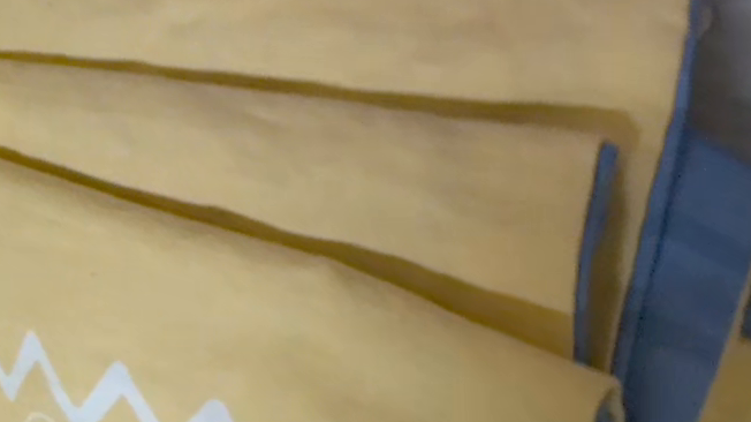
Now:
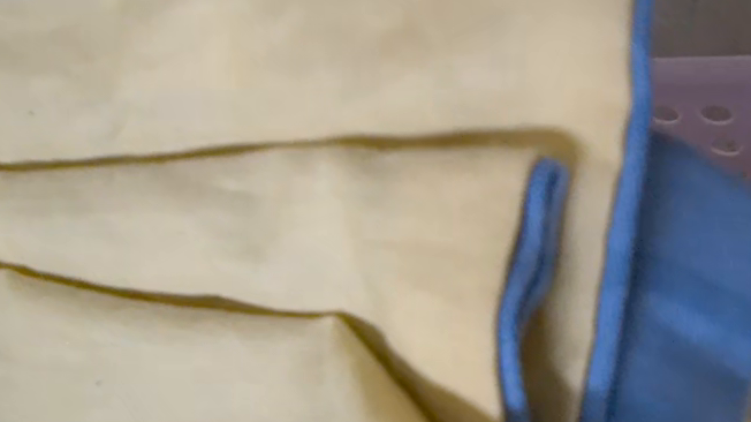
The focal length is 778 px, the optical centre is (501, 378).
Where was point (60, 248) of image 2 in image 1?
moved
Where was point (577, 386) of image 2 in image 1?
moved
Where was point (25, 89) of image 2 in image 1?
moved
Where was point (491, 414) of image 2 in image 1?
moved
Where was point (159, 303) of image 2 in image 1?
moved
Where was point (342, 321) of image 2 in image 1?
moved
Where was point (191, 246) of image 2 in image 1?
moved
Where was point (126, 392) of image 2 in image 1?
moved
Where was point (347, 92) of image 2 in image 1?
moved
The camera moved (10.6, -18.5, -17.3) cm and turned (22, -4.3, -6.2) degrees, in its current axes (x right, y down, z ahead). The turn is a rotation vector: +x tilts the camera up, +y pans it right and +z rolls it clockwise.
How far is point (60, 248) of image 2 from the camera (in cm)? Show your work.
Same point in image 1: it moved, so can't triangulate
Depth by eye: about 11.0 cm
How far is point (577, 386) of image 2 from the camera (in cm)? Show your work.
Same point in image 1: it moved, so can't triangulate
Depth by eye: about 7.6 cm
